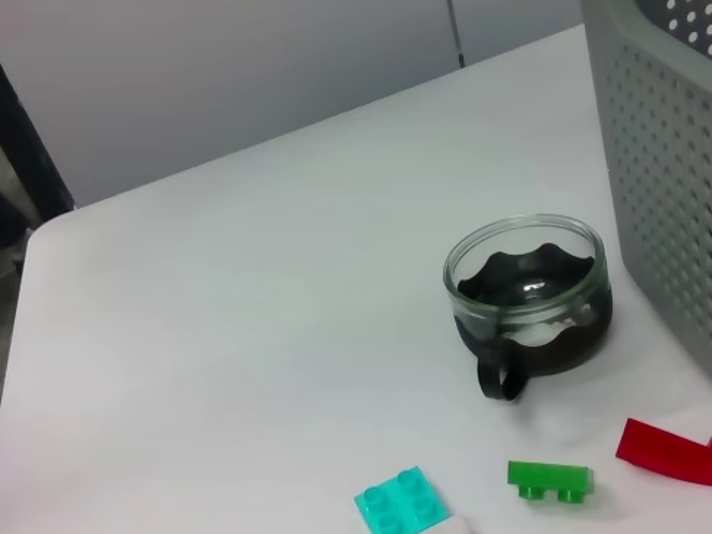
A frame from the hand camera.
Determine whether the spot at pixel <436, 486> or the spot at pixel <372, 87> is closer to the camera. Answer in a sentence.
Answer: Pretty sure it's the spot at pixel <436, 486>.
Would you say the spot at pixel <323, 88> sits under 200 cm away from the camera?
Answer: yes
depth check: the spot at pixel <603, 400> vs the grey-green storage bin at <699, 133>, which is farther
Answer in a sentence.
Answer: That's the spot at pixel <603, 400>.
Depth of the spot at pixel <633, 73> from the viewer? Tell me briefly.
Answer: Roughly 34.3 cm from the viewpoint.
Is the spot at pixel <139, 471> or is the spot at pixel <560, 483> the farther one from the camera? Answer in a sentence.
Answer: It's the spot at pixel <139, 471>.
